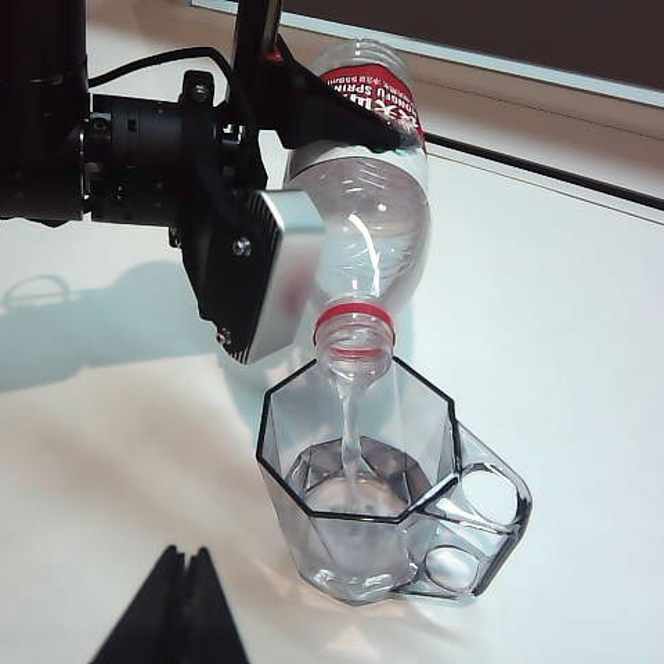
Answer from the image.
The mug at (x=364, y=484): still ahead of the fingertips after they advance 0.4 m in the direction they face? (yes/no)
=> no
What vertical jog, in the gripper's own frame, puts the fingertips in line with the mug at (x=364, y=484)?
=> 16.5 cm down
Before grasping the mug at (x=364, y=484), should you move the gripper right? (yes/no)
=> yes
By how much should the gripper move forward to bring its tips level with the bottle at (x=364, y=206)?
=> 20.2 cm
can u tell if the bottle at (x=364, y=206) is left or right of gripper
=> right
